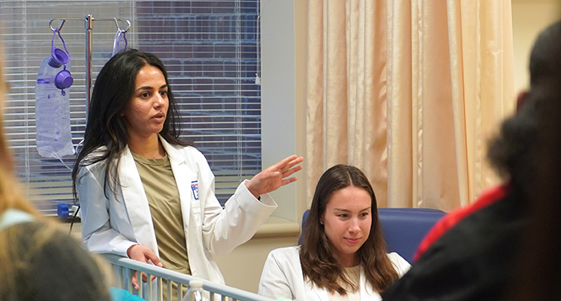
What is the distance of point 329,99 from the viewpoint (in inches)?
225

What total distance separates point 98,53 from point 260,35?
0.92 m

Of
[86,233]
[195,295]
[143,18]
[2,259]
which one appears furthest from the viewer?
[143,18]

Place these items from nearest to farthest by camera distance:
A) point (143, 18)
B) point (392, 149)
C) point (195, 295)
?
point (195, 295) → point (392, 149) → point (143, 18)

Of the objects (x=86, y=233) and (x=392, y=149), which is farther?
(x=392, y=149)

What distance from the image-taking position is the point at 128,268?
327 centimetres

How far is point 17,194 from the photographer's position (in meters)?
1.14

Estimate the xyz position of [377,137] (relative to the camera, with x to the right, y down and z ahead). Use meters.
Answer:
(0.43, -0.06, 5.42)

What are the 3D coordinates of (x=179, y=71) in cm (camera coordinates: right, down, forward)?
(-56, -44, 671)

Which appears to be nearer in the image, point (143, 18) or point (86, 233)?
point (86, 233)

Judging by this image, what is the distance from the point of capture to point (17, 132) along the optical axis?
6.43m

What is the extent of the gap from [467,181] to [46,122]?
1989 millimetres

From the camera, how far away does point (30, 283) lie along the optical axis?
105 centimetres

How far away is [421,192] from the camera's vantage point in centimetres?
497

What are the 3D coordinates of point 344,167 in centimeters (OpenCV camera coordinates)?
(23, 6, 444)

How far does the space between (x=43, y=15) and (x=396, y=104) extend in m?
2.24

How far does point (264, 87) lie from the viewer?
21.9ft

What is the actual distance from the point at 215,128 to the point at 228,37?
1.70 ft

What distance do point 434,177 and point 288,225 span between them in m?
1.36

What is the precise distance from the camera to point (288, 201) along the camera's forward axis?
6281 mm

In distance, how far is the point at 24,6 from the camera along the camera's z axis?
20.9ft

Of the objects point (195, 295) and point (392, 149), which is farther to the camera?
point (392, 149)

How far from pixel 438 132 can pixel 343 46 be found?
3.21 ft
